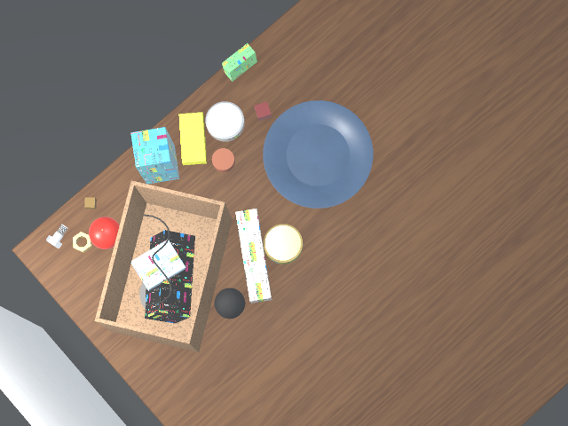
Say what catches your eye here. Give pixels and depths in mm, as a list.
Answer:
- box (253, 256): 3423 mm

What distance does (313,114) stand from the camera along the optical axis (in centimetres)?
350.1

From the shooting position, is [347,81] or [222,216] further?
[347,81]

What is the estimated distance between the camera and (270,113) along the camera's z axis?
3485mm

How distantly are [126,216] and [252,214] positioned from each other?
1.004 feet

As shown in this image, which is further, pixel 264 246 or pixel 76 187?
pixel 76 187

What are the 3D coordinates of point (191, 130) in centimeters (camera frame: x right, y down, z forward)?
(-20.4, -18.3, 348.5)

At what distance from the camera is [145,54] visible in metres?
4.529

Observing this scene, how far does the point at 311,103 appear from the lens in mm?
3501

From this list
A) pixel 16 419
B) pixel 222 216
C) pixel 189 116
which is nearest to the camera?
pixel 222 216

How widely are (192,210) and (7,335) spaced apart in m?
0.503

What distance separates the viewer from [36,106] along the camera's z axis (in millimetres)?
4514

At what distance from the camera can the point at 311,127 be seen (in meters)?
3.503

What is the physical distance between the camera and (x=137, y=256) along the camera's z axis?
11.383ft

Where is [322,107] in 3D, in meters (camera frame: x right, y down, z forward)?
(0.085, -0.233, 3.500)

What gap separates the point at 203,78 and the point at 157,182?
1.064m

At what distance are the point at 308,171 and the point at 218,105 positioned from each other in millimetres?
246

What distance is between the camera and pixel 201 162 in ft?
11.446
